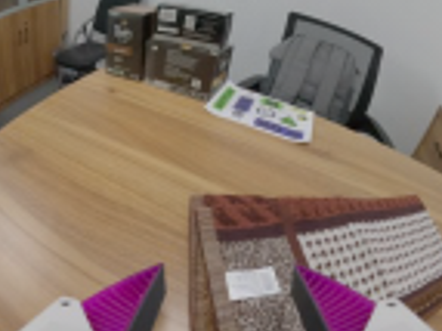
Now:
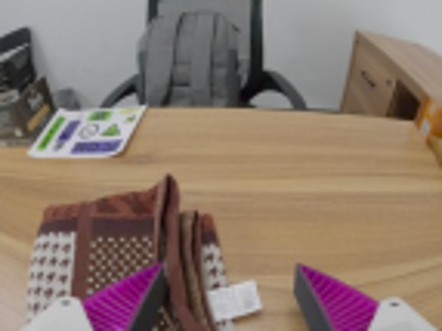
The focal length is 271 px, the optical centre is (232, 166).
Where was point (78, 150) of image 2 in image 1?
[261, 124]
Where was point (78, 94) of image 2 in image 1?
hidden
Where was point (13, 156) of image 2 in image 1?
[179, 102]
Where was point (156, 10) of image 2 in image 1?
[293, 27]
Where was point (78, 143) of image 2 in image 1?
[259, 119]
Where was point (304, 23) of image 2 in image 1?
[396, 82]
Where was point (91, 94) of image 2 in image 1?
hidden
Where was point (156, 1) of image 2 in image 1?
[295, 19]
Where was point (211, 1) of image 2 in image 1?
[342, 39]
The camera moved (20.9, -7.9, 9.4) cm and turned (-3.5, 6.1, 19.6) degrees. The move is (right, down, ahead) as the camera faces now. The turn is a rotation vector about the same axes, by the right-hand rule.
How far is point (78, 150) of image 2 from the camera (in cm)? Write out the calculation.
In image 1: (261, 124)
Lens distortion: too large to triangulate
Depth by eye: about 37.0 cm
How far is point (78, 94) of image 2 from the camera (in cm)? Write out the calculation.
In image 1: hidden, so can't triangulate
Depth by eye: about 156.8 cm
